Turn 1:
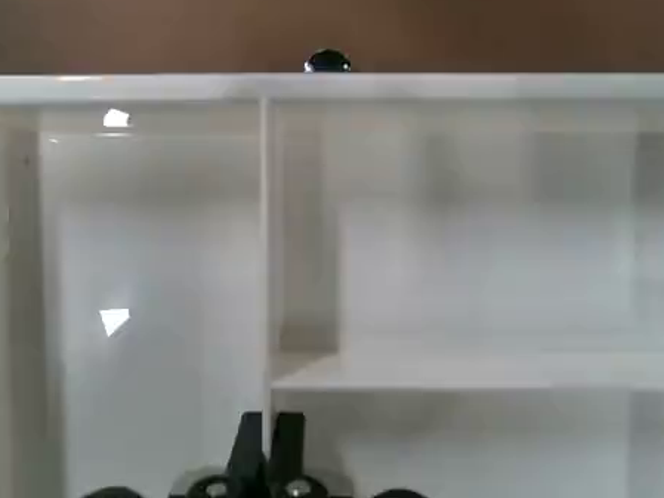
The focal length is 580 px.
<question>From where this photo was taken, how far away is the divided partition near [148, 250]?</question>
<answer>approximately 16.2cm</answer>
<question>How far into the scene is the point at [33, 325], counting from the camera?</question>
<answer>approximately 16.0cm</answer>
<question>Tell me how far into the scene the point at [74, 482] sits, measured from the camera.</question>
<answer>approximately 16.3cm</answer>
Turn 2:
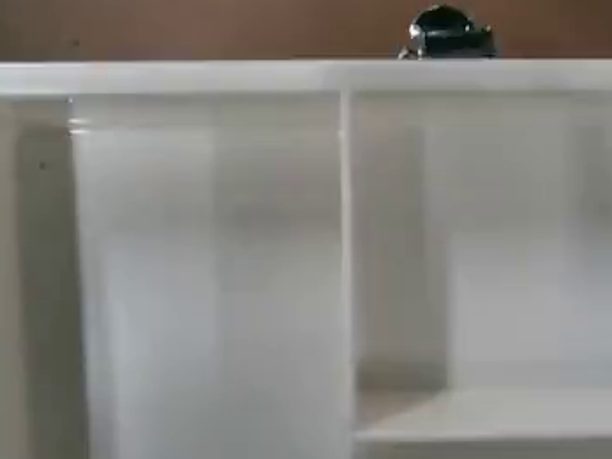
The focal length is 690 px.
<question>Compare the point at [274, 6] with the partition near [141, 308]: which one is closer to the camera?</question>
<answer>the partition near [141, 308]</answer>
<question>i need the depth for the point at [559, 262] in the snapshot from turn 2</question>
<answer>approximately 15.5cm</answer>
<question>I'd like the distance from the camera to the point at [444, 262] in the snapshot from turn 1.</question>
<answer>approximately 16.7cm</answer>
